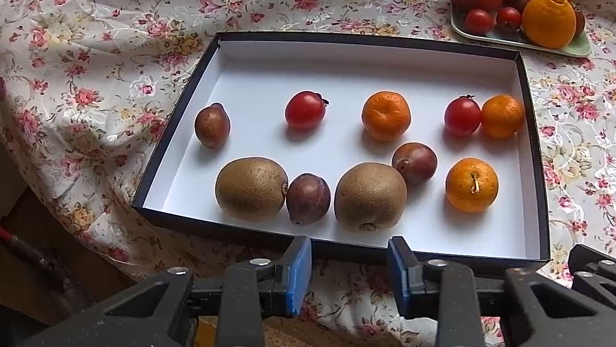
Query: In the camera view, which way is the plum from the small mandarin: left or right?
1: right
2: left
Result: 2
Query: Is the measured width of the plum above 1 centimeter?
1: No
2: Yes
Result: 2
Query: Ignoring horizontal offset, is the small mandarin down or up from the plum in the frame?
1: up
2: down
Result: 1
